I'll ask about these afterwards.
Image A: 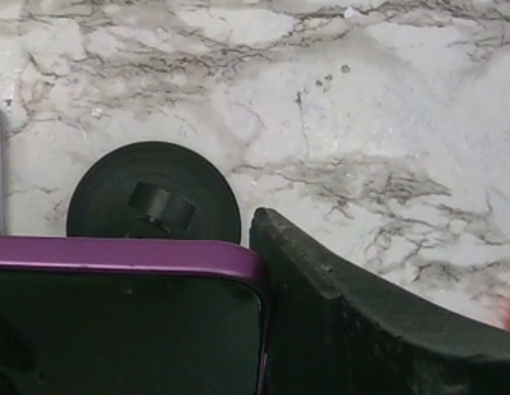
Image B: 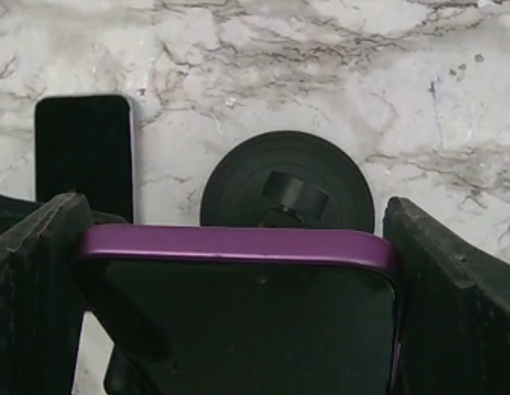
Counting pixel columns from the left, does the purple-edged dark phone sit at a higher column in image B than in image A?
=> yes
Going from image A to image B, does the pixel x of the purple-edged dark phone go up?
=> yes
